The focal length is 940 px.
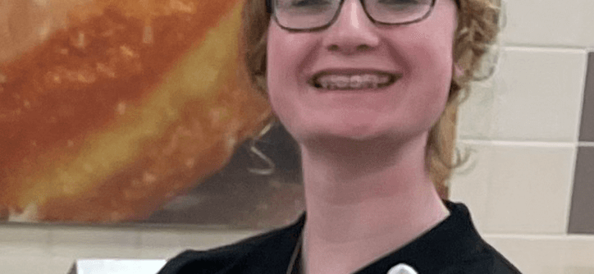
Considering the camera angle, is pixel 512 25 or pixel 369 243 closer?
pixel 369 243

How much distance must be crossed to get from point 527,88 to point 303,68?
2.56ft

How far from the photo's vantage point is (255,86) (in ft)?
2.53

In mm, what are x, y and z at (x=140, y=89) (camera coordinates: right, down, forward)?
(-210, -64, 1260)

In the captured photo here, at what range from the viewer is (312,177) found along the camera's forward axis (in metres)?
0.67

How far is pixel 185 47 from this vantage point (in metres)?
1.26

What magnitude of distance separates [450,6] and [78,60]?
72 centimetres

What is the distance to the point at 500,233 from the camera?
4.54 ft

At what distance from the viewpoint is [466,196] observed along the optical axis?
4.48 feet

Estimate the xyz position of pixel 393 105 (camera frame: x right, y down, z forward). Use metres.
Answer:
(0.06, -0.02, 0.62)

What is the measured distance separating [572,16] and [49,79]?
2.39ft

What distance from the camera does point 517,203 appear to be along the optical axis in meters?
1.38

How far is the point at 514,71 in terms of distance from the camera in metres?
1.34

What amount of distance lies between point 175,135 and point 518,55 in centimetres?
50

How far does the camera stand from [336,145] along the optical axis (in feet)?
2.07

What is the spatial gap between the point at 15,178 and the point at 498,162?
680 millimetres

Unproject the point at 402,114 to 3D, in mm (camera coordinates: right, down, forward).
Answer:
(69, -15, 621)

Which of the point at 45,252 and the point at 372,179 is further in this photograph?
the point at 45,252

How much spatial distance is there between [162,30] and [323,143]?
66 cm

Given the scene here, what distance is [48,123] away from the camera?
4.13ft
